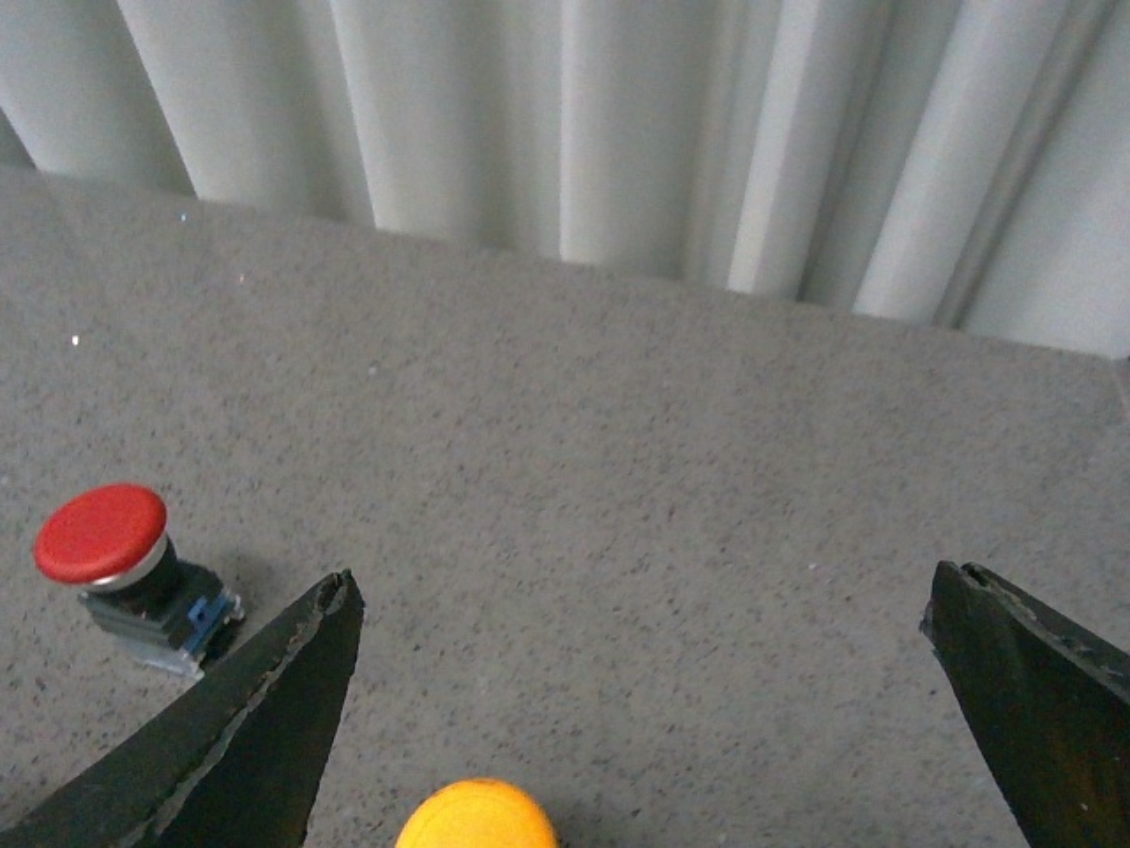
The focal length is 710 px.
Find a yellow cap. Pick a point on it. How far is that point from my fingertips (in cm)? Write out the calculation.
Where the fingertips would meet: pixel (621, 590), depth ≈ 10.0 cm
Yellow cap: pixel (475, 815), depth ≈ 16.6 cm
Forward = object depth - fingertip depth = 16.6 - 10.0 = 6.6 cm
Right of the fingertips ≈ -2.9 cm
Down from the fingertips ≈ 6.9 cm
Straight-line distance = √(forward² + right² + down²) = √(6.6² + (-2.9)² + 6.9²) = 10.0 cm
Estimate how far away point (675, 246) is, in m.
0.494
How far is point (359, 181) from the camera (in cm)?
51.4
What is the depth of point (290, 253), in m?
0.481
